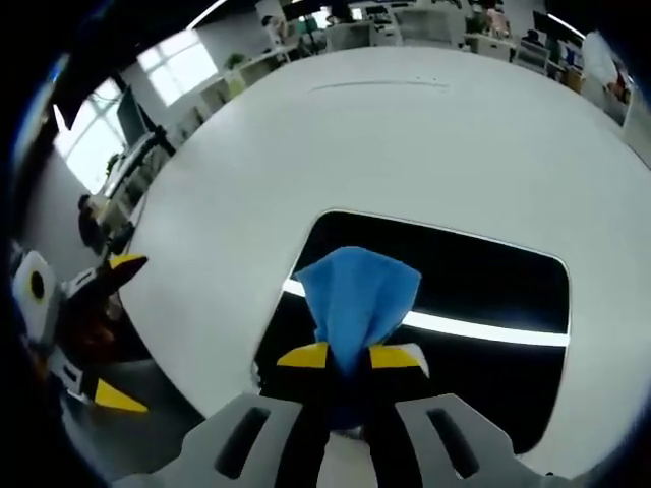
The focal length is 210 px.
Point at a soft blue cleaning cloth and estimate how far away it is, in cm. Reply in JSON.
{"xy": [360, 292], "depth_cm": 10.8}
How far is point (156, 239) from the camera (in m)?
0.28
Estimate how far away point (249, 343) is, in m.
0.15
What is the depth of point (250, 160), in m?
0.29
